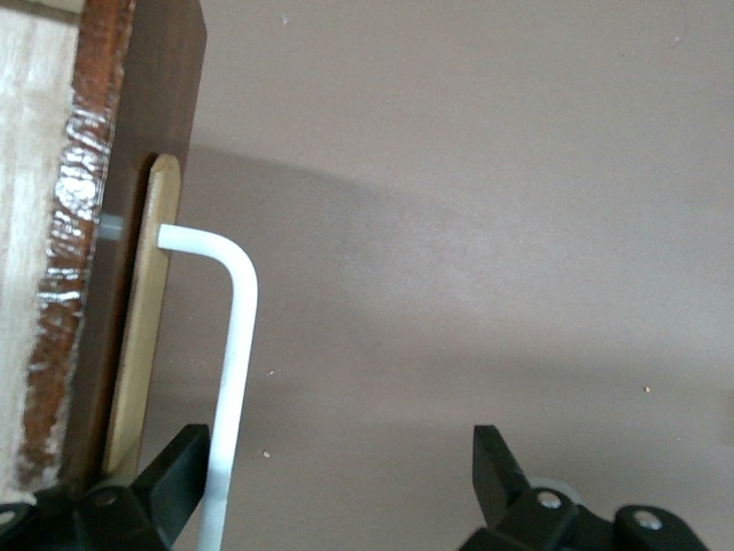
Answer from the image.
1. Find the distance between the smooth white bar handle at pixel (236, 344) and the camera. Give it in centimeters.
About 11.7 cm from the camera.
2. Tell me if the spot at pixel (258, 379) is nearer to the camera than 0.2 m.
No
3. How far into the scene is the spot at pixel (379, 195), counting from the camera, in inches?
That's 12.5 in.
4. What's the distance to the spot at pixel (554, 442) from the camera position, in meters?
Close to 0.355 m.
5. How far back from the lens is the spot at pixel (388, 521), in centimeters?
32.1 cm or so.
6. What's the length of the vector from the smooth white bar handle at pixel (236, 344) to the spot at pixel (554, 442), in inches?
Around 12.6 in.
